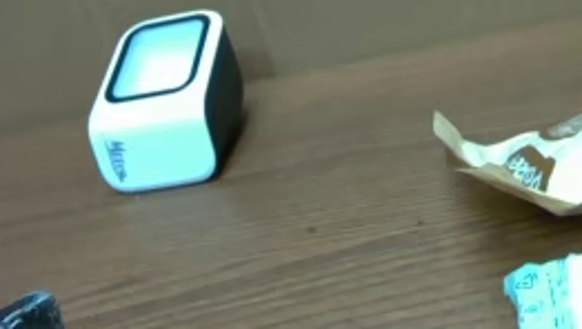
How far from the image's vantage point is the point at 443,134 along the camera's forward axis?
0.412 m

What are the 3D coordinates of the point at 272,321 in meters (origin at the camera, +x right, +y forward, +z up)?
(-0.008, 0.391, -0.079)

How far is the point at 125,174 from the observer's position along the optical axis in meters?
0.551

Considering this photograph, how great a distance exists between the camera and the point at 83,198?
1.871ft

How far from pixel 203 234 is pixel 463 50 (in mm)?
262

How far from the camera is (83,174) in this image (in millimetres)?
608

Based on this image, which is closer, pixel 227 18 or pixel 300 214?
pixel 300 214

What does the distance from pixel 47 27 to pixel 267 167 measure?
294mm

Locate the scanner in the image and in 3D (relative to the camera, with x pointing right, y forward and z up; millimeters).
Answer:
(165, 101), at (-86, 525, 46)

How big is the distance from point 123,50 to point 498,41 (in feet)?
0.993

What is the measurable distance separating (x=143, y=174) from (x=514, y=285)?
310 millimetres

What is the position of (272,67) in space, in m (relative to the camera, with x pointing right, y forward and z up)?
(-0.016, 0.671, 0.090)

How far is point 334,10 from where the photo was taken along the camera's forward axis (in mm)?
629

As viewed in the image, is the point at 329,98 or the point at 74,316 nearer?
the point at 74,316

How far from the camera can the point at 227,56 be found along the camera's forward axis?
577mm

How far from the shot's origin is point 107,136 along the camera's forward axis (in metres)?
0.541

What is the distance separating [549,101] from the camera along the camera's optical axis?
1.576 feet

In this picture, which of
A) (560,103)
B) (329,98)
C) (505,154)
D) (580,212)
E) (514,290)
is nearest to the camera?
(514,290)
